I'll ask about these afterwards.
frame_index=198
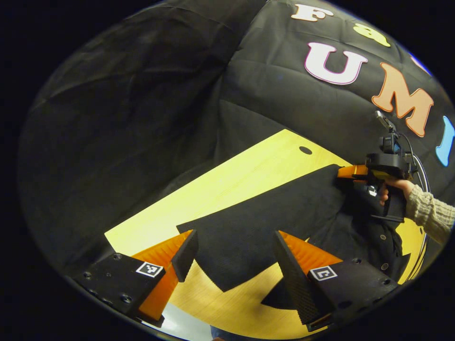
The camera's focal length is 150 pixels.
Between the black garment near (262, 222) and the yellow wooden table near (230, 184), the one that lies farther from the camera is the yellow wooden table.
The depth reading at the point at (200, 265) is 15.2cm.
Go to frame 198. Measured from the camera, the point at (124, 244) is 15.3cm away.
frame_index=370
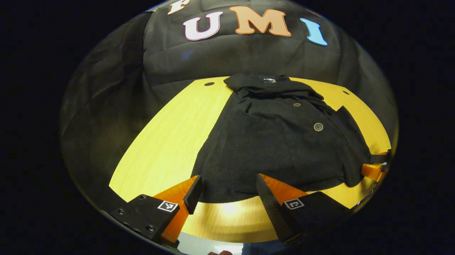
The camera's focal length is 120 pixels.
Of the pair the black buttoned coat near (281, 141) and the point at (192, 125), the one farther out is the point at (192, 125).
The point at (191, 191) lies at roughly 9.3cm from the camera.
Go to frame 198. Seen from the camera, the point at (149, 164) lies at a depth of 62.4cm.
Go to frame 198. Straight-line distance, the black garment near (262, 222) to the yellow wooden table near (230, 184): 10.2cm.
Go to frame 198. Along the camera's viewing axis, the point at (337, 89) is 42.9cm out.
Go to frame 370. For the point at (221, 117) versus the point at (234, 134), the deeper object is the point at (221, 117).
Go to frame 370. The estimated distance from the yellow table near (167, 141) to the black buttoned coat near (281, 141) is 22.7cm.
